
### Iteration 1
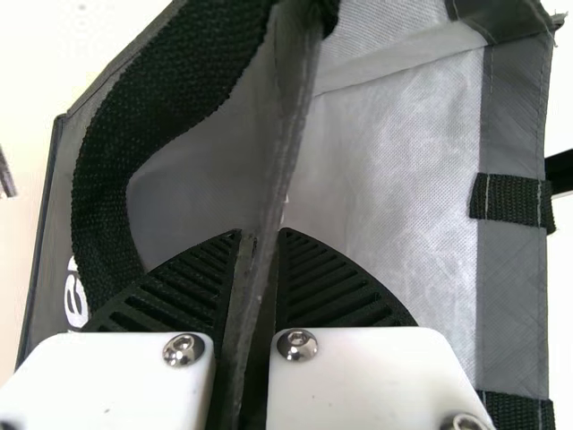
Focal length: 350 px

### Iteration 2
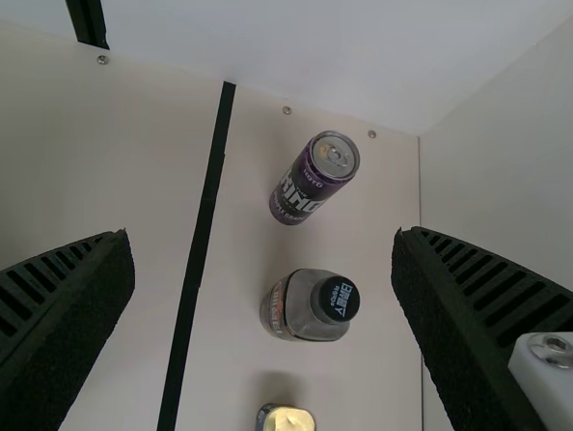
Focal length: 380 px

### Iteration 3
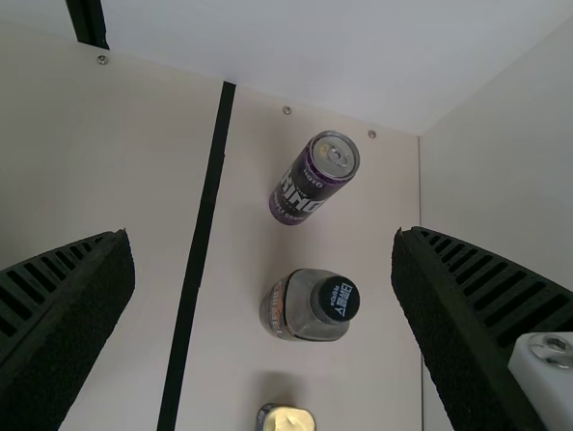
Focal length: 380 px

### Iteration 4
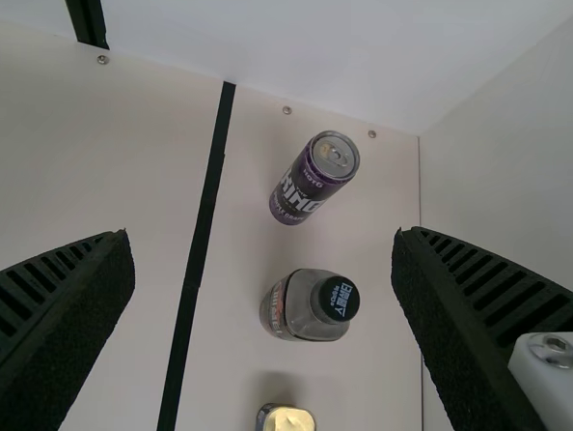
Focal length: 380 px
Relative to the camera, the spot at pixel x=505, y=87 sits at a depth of 45.9 cm.
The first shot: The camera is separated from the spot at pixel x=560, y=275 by 34.1 cm.
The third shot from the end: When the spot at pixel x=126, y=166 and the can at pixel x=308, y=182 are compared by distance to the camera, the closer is the can at pixel x=308, y=182.
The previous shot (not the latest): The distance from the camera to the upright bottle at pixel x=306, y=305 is 33.4 cm.
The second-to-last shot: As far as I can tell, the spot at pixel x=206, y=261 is 45.7 cm from the camera.
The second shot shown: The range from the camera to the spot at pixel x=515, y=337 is 7.0 cm.
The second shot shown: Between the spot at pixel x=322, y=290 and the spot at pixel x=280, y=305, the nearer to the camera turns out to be the spot at pixel x=322, y=290.
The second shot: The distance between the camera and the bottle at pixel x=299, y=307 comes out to 33.9 cm.
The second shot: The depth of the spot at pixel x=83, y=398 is 37.9 cm.
